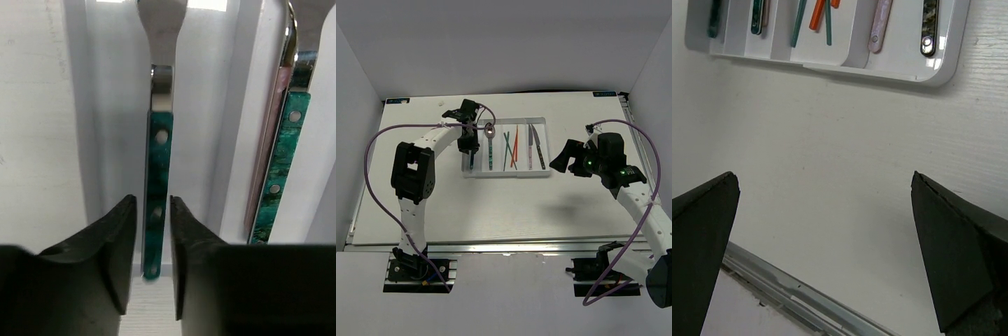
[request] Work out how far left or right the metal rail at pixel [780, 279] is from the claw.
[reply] left by 66 millimeters
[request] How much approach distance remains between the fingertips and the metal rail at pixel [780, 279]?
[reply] 40 millimeters
